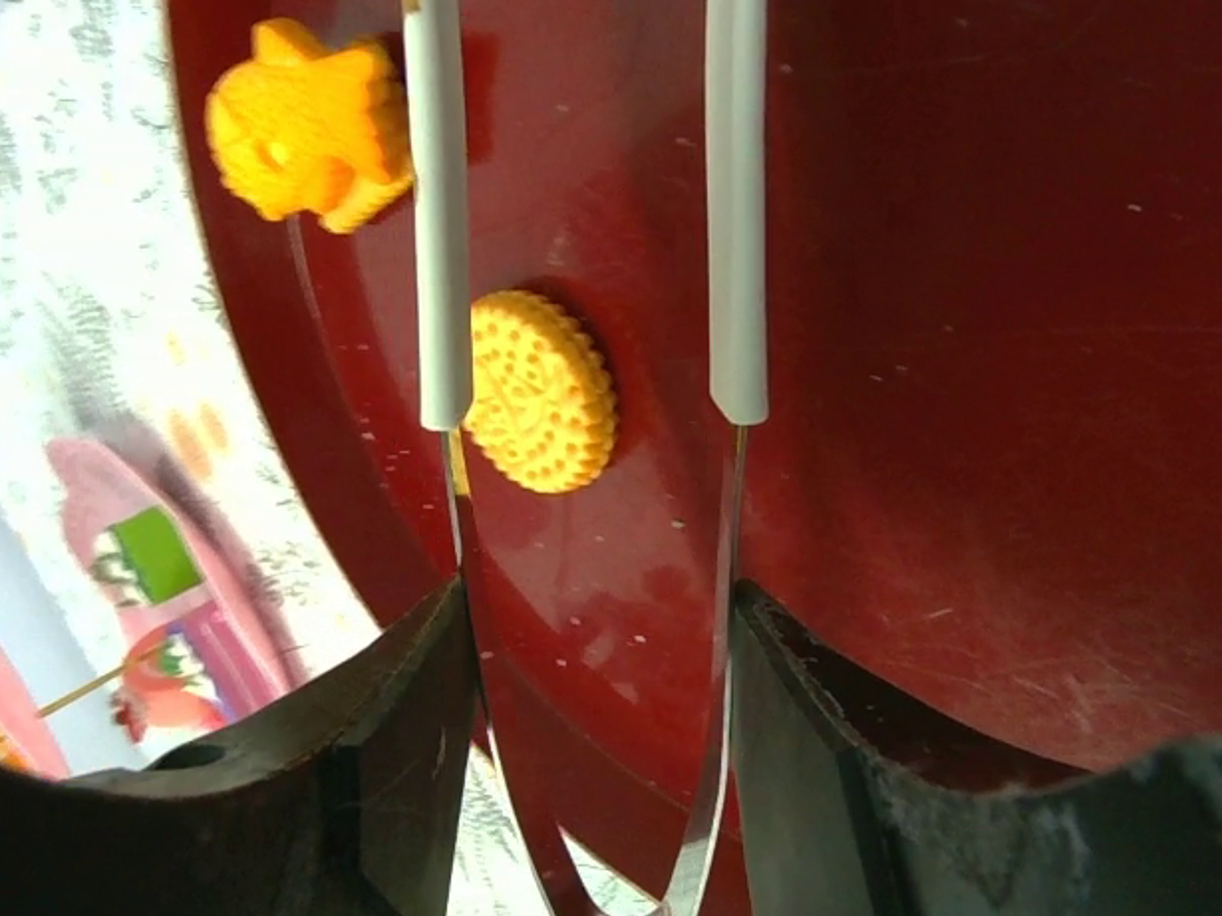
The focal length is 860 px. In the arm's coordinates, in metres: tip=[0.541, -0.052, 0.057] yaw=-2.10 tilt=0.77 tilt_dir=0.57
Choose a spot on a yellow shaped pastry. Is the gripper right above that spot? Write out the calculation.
Yellow shaped pastry: pixel (543, 412)
Going straight down, the gripper lands at: (742, 489)
Gap right in the image ≈ -0.047 m
Gap up in the image ≈ 0.006 m
Image right, in the arm's axes = (cos(yaw), sin(yaw)) = (cos(-2.10), sin(-2.10)) = (-0.505, -0.863)
Image up, in the arm's axes = (-sin(yaw), cos(yaw)) = (0.863, -0.505)
Move = gap right * image right + gap up * image up = -0.047 * (-0.505, -0.863) + 0.006 * (0.863, -0.505) = (0.029, 0.038) m
New position = tip + move = (0.541, -0.052) + (0.029, 0.038) = (0.570, -0.014) m
Length of the move = sqrt(0.029^2 + 0.038^2) = 0.048 m
Lined up (within 0.02 m)? 0.048 >= 0.02, so no
